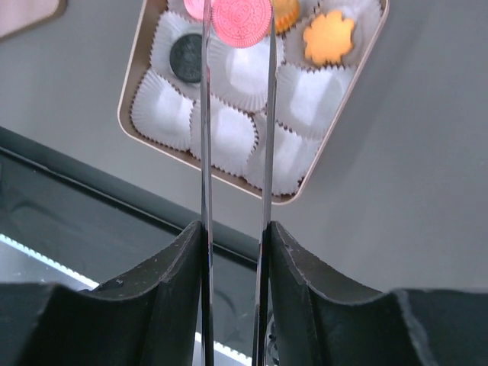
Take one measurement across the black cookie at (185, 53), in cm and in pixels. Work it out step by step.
Real size ≈ 4.5 cm
Edges: (185, 34), (185, 83)
Apparent size = 83 - 34 = 49 px
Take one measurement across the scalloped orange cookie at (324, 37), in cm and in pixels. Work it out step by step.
Real size ≈ 4.0 cm
Edges: (303, 38), (351, 36)
Apparent size = √((351 - 303)² + (38 - 36)²) = 48 px
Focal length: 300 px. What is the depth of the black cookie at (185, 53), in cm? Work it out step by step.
Distance = focal length × real size / apparent size = 300 × 4.5 / 49 = 27.6 cm
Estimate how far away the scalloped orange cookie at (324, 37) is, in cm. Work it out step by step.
Distance = focal length × real size / apparent size = 300 × 4.0 / 48 = 25.0 cm
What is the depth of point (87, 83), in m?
0.342
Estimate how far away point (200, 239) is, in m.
0.121
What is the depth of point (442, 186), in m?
0.276
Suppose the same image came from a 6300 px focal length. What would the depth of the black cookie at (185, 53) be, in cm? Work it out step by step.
Distance = focal length × real size / apparent size = 6300 × 4.5 / 49 = 578.6 cm
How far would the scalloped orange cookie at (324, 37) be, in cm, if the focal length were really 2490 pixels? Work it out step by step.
Distance = focal length × real size / apparent size = 2490 × 4.0 / 48 = 207.5 cm
